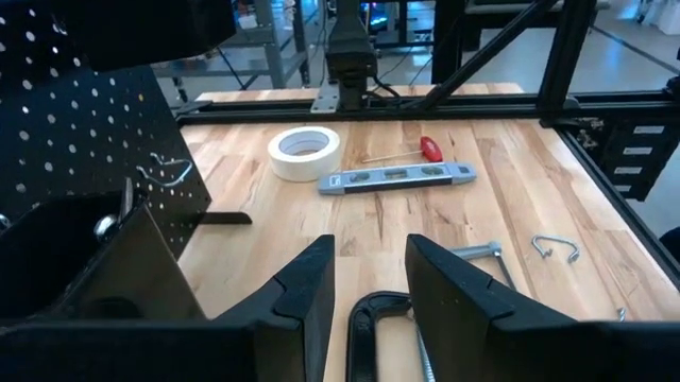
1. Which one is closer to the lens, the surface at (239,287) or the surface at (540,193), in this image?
surface at (239,287)
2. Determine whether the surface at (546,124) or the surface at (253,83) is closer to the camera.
surface at (546,124)
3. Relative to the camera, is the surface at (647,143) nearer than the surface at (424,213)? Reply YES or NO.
NO
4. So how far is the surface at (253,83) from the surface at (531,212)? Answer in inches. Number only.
96.1
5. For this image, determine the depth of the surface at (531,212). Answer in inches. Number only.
17.2
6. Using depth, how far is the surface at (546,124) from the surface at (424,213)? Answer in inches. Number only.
13.1
